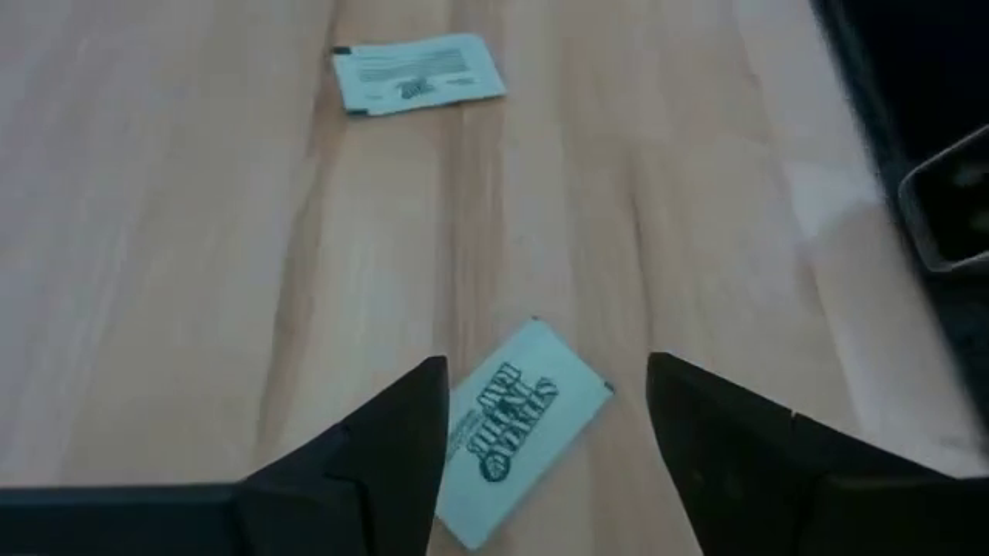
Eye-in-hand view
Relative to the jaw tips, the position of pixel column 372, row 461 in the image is lower.
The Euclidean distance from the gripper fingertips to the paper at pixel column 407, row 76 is 6 in.
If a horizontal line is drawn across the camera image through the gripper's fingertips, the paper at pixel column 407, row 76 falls above it.
